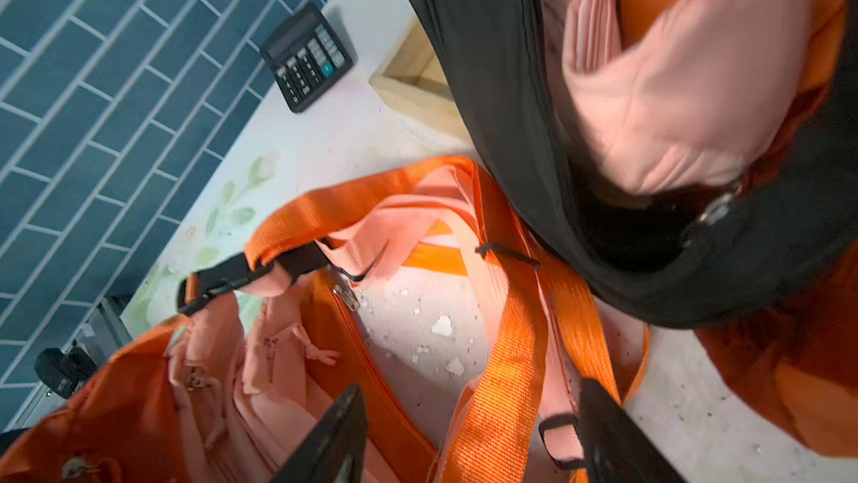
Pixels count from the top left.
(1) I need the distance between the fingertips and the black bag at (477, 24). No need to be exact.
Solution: about 18 cm
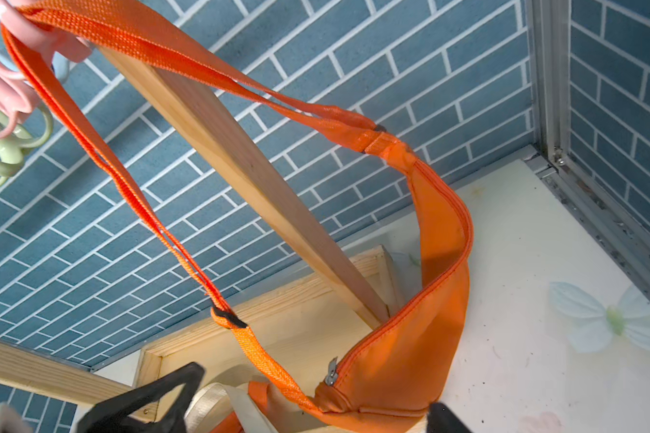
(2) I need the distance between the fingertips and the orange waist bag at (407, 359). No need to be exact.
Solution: about 26 cm
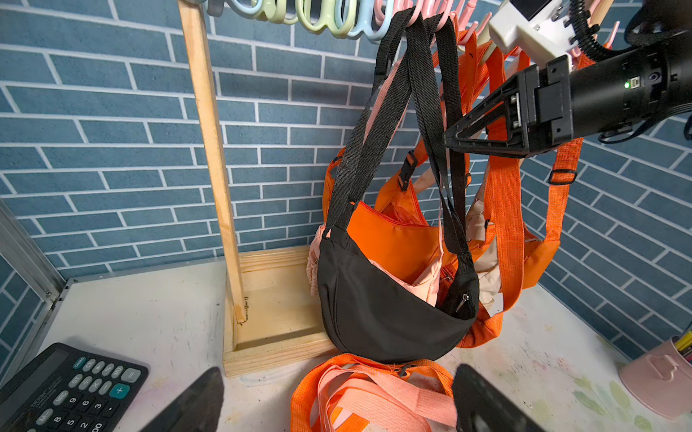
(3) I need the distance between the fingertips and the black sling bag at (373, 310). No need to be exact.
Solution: about 30 cm
